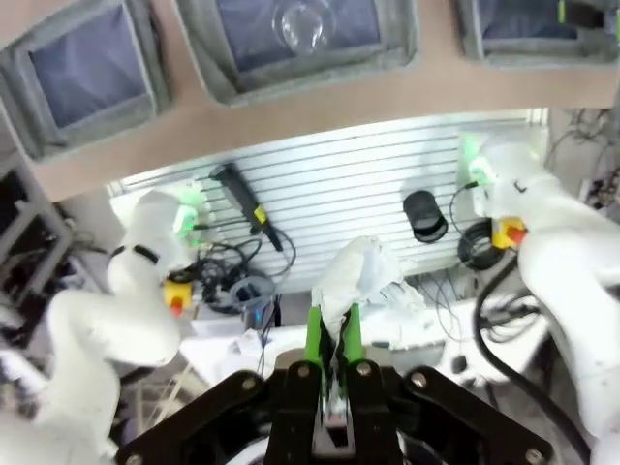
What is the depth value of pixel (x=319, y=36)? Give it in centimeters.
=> Seen from the camera, pixel (x=319, y=36) lies at a depth of 44.2 centimeters.
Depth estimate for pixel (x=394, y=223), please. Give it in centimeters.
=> From where the picture was taken, pixel (x=394, y=223) is about 84.3 centimeters away.
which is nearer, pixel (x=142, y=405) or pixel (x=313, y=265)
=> Weighing pixel (x=142, y=405) against pixel (x=313, y=265) for camera distance, the nearer is pixel (x=313, y=265).
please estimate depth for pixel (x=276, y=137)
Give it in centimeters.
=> The distance from the camera to pixel (x=276, y=137) is 55.0 centimeters.
